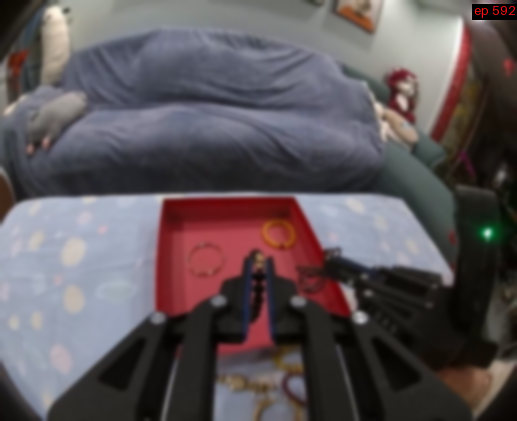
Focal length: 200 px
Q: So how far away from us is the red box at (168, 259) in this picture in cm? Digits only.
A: 27.5
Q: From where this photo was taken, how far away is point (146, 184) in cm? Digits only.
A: 72.3
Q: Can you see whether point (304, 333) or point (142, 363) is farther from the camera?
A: point (304, 333)
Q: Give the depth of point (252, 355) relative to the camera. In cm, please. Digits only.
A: 20.6
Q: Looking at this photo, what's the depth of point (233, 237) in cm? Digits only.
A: 33.9
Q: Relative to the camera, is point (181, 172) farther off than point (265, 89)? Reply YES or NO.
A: NO.
